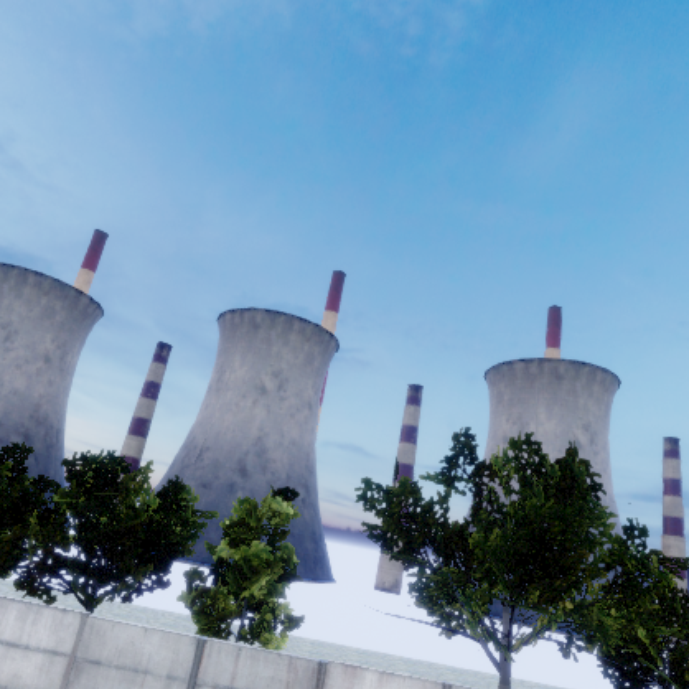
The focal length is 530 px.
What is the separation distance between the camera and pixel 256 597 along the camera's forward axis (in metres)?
18.0

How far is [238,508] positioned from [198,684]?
21.1 ft

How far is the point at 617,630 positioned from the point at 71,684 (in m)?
16.4

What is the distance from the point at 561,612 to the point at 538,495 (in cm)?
336

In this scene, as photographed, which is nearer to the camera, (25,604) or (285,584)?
(25,604)

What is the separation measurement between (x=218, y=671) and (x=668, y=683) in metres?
15.5

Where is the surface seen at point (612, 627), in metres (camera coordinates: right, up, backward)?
(9.05, -9.75, -17.32)

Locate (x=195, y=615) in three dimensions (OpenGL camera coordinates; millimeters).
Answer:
(-4843, -9002, -16631)

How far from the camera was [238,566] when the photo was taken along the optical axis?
55.4ft

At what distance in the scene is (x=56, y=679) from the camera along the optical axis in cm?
1178

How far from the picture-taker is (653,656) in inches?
660

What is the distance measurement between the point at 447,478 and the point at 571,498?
3904 mm

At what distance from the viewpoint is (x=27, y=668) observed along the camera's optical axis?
38.9 feet

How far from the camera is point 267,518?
1830 centimetres

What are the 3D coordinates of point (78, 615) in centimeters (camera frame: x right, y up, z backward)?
(-639, -665, -1228)

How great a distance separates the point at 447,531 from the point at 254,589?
21.6 feet

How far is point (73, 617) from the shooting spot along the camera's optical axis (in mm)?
12265

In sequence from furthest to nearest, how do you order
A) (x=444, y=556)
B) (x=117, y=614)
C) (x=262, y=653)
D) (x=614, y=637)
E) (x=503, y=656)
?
1. (x=117, y=614)
2. (x=444, y=556)
3. (x=503, y=656)
4. (x=614, y=637)
5. (x=262, y=653)

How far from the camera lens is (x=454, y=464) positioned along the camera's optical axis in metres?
17.6

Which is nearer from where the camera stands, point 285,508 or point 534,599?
point 534,599

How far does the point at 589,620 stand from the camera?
14.4 m

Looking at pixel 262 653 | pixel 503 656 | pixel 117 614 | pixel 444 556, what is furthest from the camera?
pixel 117 614

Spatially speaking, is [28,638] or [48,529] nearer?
[28,638]
